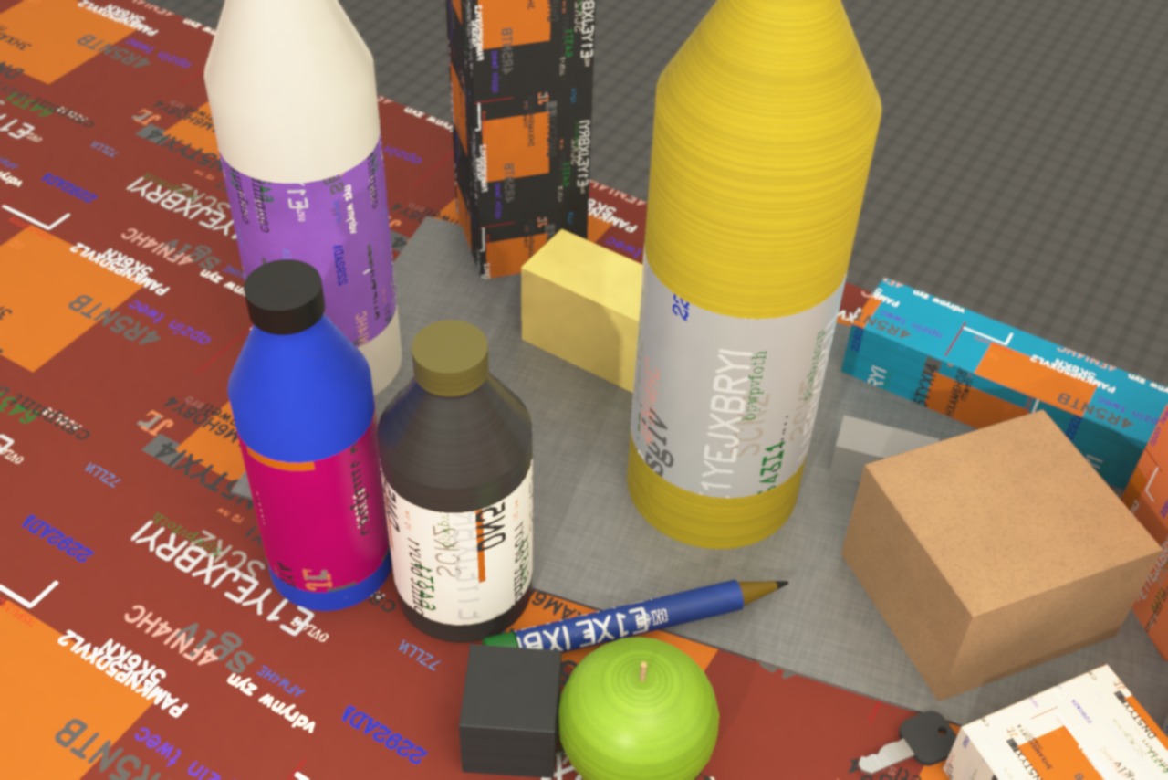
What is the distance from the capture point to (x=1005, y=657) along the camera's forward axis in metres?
0.608

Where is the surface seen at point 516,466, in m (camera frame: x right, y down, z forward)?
(-0.028, 0.031, 0.561)

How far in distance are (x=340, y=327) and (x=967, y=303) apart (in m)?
1.526

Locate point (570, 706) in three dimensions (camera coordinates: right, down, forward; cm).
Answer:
(-0.5, 12.9, 55.8)

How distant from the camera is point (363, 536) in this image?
61.5cm

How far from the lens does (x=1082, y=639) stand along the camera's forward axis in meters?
0.629

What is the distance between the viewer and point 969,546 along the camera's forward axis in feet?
1.938

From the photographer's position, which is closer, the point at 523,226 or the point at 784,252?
the point at 784,252

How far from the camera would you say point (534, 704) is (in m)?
0.567

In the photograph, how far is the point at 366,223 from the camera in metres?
0.659

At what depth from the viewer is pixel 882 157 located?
2.292 metres

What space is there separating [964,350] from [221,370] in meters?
0.401

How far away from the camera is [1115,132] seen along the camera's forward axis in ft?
7.738

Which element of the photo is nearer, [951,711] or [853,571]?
[951,711]

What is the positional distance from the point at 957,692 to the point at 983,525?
79 mm

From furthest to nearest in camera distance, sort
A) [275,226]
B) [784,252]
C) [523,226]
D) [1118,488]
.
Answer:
[523,226] → [1118,488] → [275,226] → [784,252]

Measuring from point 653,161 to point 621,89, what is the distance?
1.914 meters
